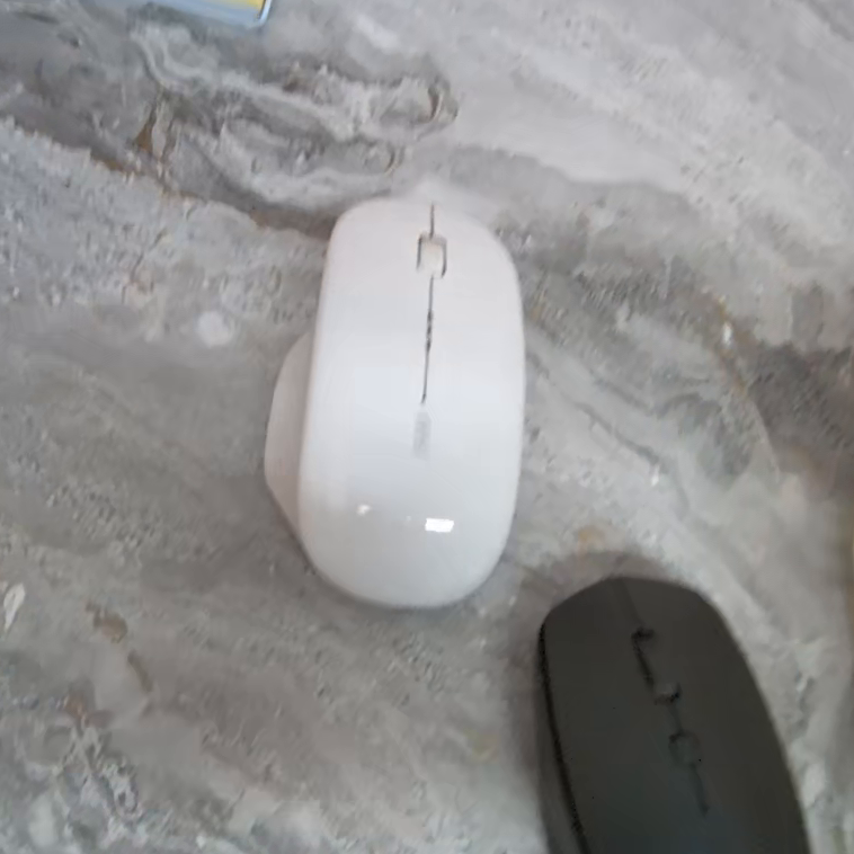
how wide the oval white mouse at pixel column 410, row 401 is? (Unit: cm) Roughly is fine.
7
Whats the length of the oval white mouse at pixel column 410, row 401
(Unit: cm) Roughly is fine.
11
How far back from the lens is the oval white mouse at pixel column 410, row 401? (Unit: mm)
186
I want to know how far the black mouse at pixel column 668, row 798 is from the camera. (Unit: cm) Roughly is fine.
17
